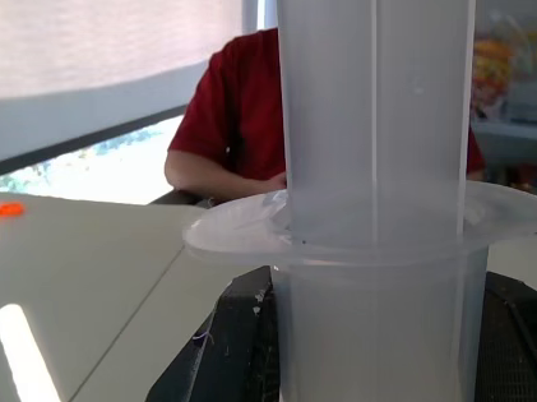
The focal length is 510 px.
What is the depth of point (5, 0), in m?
0.942
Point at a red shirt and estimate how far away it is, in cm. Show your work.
Pixel: (231, 125)
Edge pixels: (221, 50), (228, 168)
Apparent size = sqrt((228 - 221)^2 + (168 - 50)^2) = 118 px
Actual size ≈ 23.7 cm
Distance = focal length * actual size / apparent size = 510 * 23.7 / 118 = 102.4 cm
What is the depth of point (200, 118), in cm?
101.5
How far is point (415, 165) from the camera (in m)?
0.077
